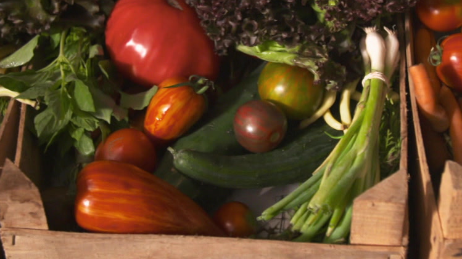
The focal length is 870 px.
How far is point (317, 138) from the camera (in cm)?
81.7
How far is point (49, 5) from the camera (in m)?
0.864
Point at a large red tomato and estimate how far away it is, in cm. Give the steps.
Position in the image: (158, 39)
Endpoints: (108, 17), (219, 66)
Apparent span = √((219 − 108)² + (66 − 17)²) = 121 px
Real span ≈ 12.1 cm
Distance = focal length × real span / apparent span = 870 × 12.1 / 121 = 87.0 cm
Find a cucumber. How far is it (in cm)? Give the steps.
Position in the image: (261, 163)
Endpoints: (180, 171), (335, 146)
Apparent span = √((335 − 180)² + (171 − 146)²) = 157 px
Real span ≈ 14.1 cm
Distance = focal length × real span / apparent span = 870 × 14.1 / 157 = 78.1 cm
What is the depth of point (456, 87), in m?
0.831
